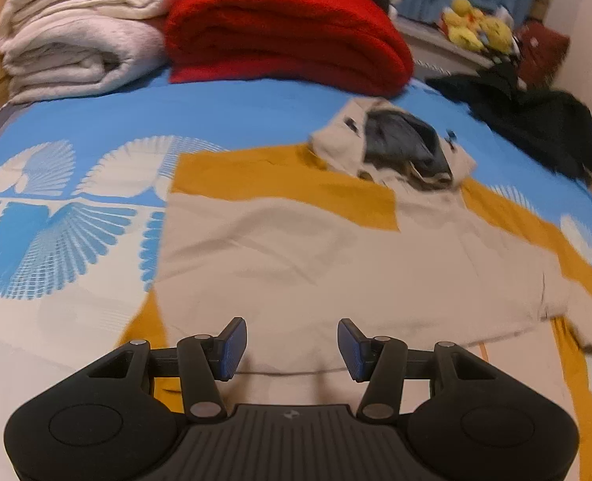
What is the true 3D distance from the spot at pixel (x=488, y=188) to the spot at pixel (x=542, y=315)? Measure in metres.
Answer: about 0.247 metres
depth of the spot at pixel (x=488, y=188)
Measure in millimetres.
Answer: about 444 millimetres
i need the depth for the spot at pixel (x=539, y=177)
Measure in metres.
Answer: about 0.570 metres
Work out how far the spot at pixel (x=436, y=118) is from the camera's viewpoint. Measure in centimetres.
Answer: about 62.4 centimetres
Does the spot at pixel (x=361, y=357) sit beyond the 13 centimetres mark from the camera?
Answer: no
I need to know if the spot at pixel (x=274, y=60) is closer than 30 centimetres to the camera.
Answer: no
